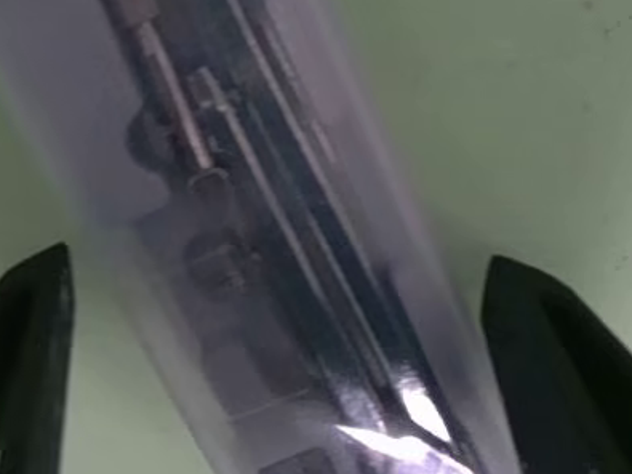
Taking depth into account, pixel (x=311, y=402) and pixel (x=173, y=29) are 2 inches apart.
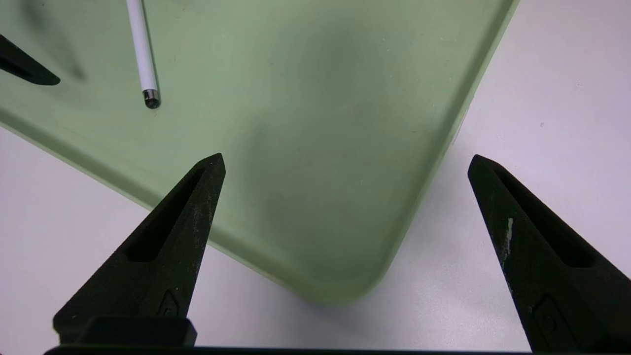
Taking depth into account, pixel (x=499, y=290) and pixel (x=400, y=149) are 4 inches apart.
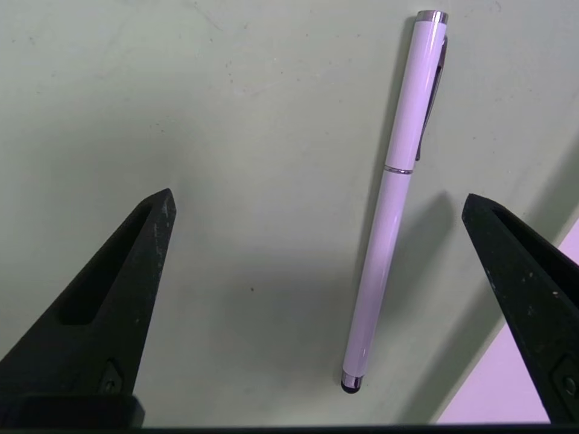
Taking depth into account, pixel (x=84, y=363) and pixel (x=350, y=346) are 4 inches apart.
